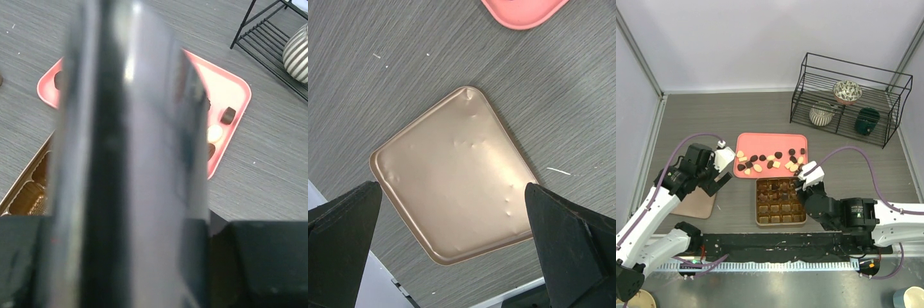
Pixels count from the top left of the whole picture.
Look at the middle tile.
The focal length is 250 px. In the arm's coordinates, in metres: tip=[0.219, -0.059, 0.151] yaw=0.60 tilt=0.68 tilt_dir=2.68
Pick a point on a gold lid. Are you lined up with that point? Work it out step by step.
Gold lid: at (454, 173)
Spot straight below the gripper: (500, 137)
Offset right in the image ≈ -0.054 m
Offset up in the image ≈ -0.050 m
Image right, in the arm's axes = (cos(yaw), sin(yaw)) = (cos(0.60), sin(0.60)) = (0.825, 0.565)
Image up, in the arm's axes = (-sin(yaw), cos(yaw)) = (-0.565, 0.825)
Move = offset right × image right + offset up × image up = -0.054 × (0.825, 0.565) + (-0.050) × (-0.565, 0.825) = (-0.016, -0.072) m
Target = tip + move = (0.219, -0.059) + (-0.016, -0.072) = (0.203, -0.131) m
Distance to move = √((-0.016)² + (-0.072)²) = 0.074 m
Lined up (within 0.02 m)? 0.074 ≥ 0.02, so no
